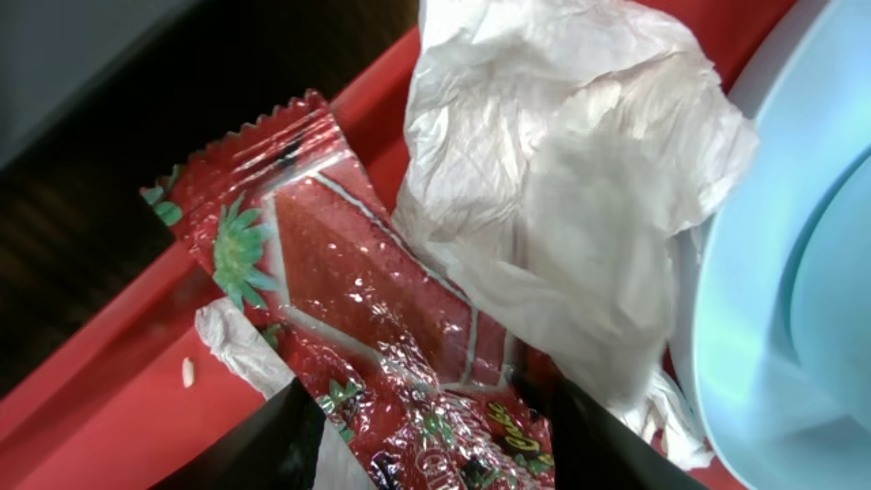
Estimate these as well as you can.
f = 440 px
Input: Give the position of the snack wrapper in the camera frame (x forward, y left, z up), in cm.
Output: 8.5, 0.6, -2.2
Input: so where's the white tissue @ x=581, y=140 relative to the camera? x, y, z please, in cm, axes x forward, y left, z up.
Output: 8.6, -2.8, 2.1
